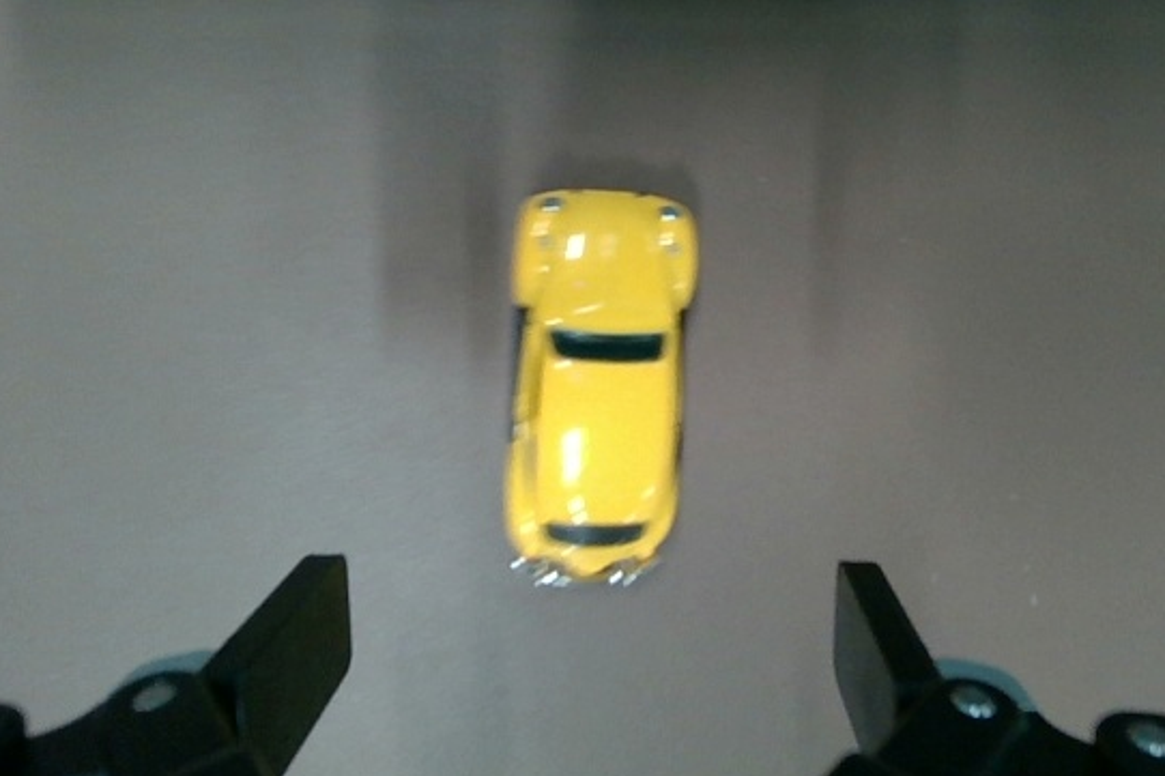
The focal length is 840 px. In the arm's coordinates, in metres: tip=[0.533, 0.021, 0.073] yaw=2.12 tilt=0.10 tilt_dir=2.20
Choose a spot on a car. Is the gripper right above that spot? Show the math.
Car: at (598, 411)
Where the gripper would land: (592, 505)
Gap right in the picture ≈ 0.002 m
Gap up in the picture ≈ 0.024 m
Picture right, in the arm's axes = (cos(yaw), sin(yaw)) = (cos(2.12), sin(2.12)) = (-0.522, 0.853)
Picture up, in the arm's axes = (-sin(yaw), cos(yaw)) = (-0.853, -0.522)
Move = gap right × picture right + gap up × picture up = 0.002 × (-0.522, 0.853) + 0.024 × (-0.853, -0.522) = (-0.022, -0.011) m
Target = tip + move = (0.533, 0.021) + (-0.022, -0.011) = (0.511, 0.010) m
Distance to move = √((-0.022)² + (-0.011)²) = 0.025 m
Lined up (within 0.02 m)? 0.025 ≥ 0.02, so no
